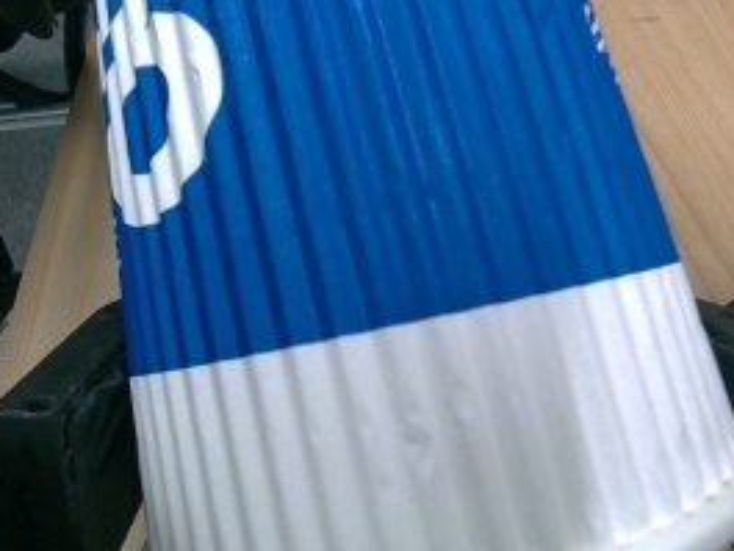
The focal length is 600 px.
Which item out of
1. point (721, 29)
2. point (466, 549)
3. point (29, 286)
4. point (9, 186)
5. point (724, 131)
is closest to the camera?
point (466, 549)

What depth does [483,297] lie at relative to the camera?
5.0 cm

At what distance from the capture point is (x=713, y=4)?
0.33 metres

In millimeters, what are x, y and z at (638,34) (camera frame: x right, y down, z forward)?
(140, -124, 313)

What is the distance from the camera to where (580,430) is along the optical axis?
1.92 inches

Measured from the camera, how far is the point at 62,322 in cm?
21.0

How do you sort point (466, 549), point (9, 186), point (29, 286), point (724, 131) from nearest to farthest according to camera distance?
point (466, 549) < point (29, 286) < point (724, 131) < point (9, 186)

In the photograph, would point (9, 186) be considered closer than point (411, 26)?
No

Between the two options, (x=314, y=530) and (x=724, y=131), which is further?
(x=724, y=131)

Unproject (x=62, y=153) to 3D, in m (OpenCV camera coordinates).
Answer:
(-0.137, -0.055, 0.268)

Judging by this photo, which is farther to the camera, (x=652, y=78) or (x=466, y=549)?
(x=652, y=78)

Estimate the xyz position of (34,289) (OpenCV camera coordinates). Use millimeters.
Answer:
(-123, 5, 220)

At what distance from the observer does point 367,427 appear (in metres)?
0.05

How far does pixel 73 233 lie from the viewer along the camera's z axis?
237mm

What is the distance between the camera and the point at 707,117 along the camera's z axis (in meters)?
0.27

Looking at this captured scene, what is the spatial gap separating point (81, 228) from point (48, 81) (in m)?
1.33

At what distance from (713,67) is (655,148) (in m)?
0.07

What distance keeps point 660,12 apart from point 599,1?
3.2cm

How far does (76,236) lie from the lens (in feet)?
0.77

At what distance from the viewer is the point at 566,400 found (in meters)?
0.05

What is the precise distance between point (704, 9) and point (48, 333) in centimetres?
35.5

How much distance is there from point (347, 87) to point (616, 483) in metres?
0.04

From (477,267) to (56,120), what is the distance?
1.48 m
